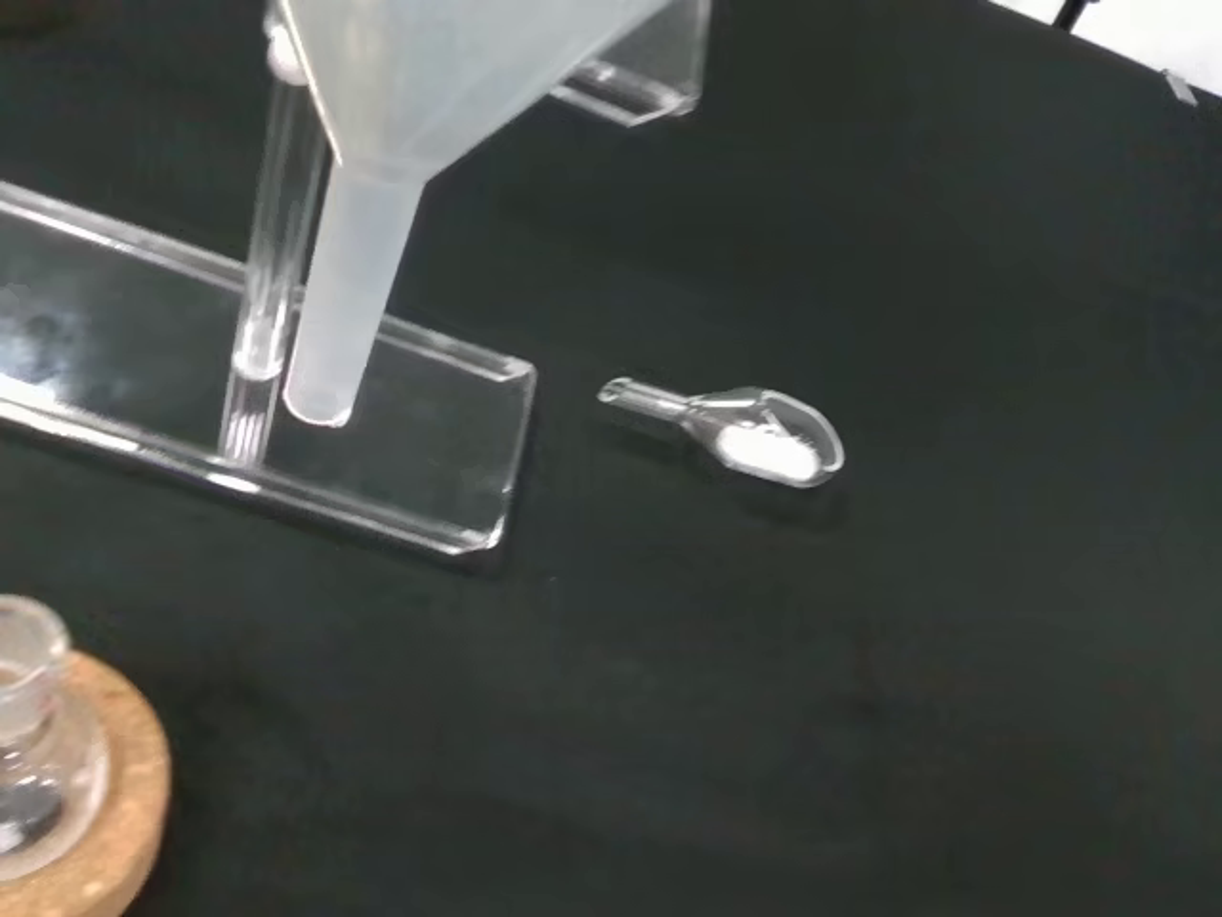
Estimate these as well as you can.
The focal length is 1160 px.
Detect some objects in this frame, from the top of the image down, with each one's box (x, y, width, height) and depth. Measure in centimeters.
1. clear acrylic stand: [0, 0, 708, 556], 40.6 cm
2. glass flask: [600, 378, 246, 111], 48.4 cm
3. glass flask: [0, 596, 109, 285], 26.8 cm

